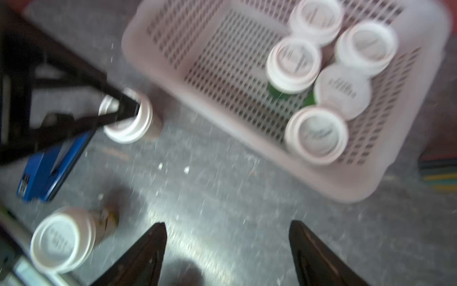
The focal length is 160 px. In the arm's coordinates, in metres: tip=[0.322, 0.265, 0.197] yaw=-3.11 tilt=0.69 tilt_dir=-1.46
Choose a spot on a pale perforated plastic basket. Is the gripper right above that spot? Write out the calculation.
Pale perforated plastic basket: pixel (200, 45)
Where the gripper would land: (233, 197)
Offset right in the picture: about -0.063 m
Offset up in the picture: about 0.265 m
Picture right, in the arm's axes = (cos(yaw), sin(yaw)) = (cos(-3.11), sin(-3.11)) = (-1.000, -0.032)
Picture up, in the arm's axes = (-sin(yaw), cos(yaw)) = (0.032, -1.000)
Move = offset right * picture right + offset up * picture up = -0.063 * (-1.000, -0.032) + 0.265 * (0.032, -1.000) = (0.071, -0.263) m
New position = tip + move = (0.322, 0.265) + (0.071, -0.263) = (0.393, 0.002) m
Distance to move = sqrt(0.071^2 + (-0.263)^2) = 0.272 m
Lined up (within 0.02 m)? 0.272 >= 0.02, so no
